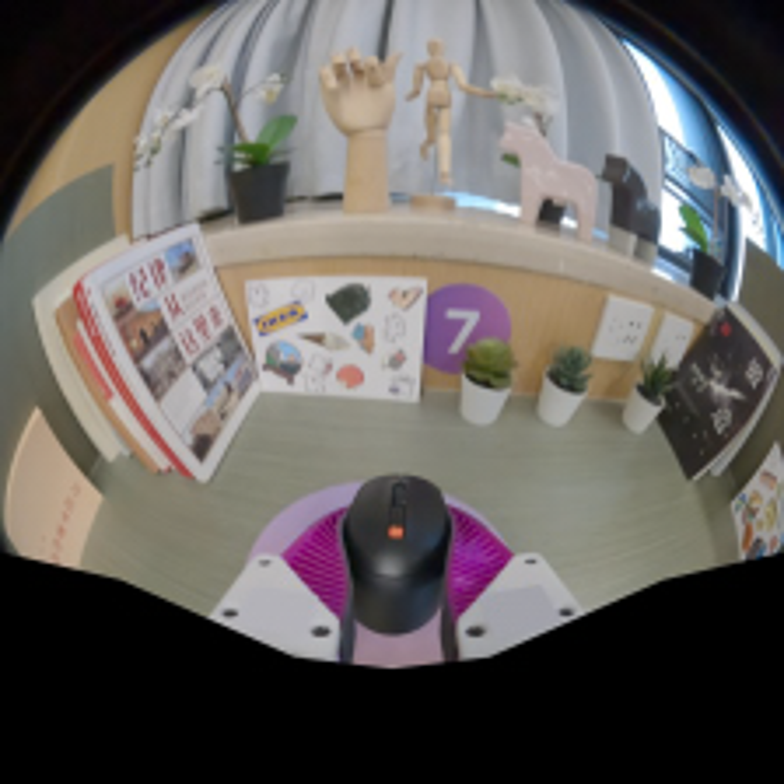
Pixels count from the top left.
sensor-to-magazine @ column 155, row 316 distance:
8.6 inches
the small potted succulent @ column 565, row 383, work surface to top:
3.8 inches
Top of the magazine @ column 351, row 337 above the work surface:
5.6 inches
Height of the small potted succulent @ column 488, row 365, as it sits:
3.7 inches
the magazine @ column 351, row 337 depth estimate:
13.7 inches
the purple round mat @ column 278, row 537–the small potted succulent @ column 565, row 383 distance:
13.6 inches
